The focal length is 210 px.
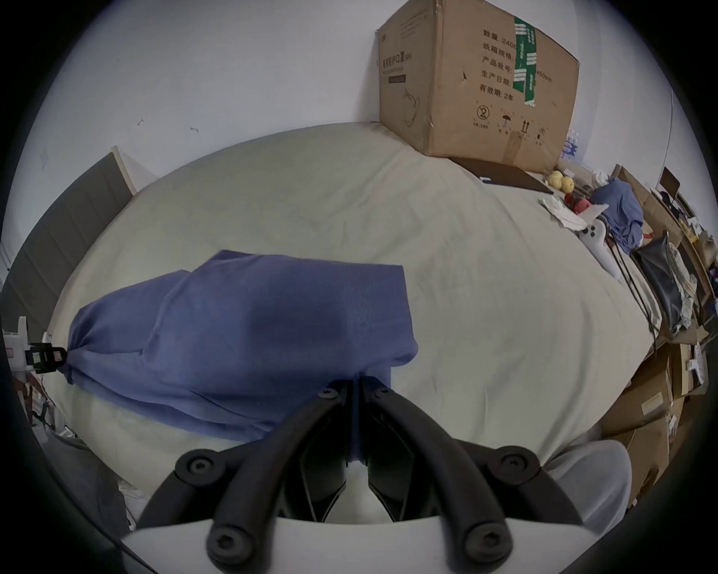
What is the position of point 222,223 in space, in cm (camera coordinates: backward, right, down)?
(-29.1, -22.4, -10.5)

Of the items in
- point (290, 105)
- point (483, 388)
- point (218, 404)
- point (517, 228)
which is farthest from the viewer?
point (290, 105)

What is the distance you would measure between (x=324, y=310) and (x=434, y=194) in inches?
11.16

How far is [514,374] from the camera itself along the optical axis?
0.460ft

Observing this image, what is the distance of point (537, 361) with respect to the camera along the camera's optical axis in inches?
5.62

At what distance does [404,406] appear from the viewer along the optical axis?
0.07 m

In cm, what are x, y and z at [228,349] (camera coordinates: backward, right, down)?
(-13.1, -9.5, 4.5)

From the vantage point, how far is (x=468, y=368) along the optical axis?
150 millimetres

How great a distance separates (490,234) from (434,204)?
95 millimetres

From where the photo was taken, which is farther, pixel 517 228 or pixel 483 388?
pixel 517 228

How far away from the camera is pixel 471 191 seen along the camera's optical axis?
1.074 feet

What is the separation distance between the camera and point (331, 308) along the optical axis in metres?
0.14

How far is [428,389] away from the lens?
0.470 ft

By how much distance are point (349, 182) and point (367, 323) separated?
11.59 inches

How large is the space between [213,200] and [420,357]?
0.47m

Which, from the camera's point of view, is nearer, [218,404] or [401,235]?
[218,404]

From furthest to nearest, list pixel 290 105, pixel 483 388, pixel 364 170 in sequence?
pixel 290 105, pixel 364 170, pixel 483 388

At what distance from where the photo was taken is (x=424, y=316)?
18.3cm

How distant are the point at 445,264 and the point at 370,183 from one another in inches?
8.17

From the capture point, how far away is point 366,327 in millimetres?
133

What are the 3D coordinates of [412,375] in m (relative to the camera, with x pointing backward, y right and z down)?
(-0.151, 0.041, 0.067)

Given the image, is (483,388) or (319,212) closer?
(483,388)

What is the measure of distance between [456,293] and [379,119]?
3.397ft
